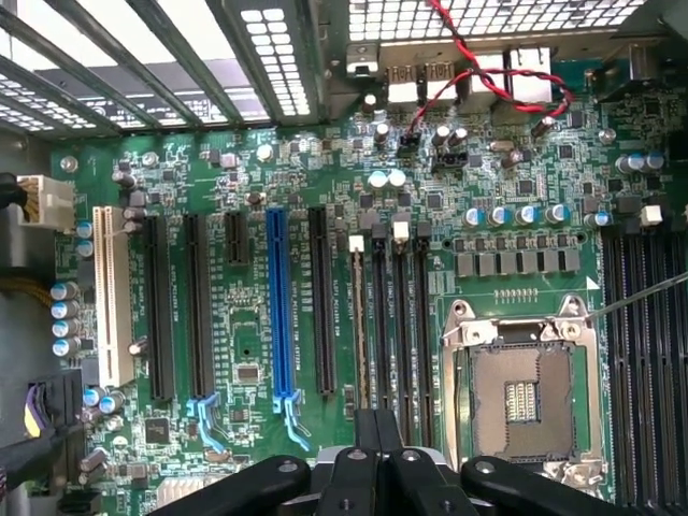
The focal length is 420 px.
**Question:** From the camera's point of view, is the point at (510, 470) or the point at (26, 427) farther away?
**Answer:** point at (26, 427)

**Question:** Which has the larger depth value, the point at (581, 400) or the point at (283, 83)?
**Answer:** point at (581, 400)

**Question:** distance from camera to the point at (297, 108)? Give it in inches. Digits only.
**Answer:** 7.6

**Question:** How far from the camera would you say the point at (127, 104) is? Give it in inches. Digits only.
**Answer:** 7.2

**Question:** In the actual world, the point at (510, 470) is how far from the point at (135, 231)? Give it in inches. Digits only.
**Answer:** 7.4

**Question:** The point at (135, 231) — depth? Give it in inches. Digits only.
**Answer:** 8.1

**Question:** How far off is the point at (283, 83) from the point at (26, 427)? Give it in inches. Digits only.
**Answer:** 7.8

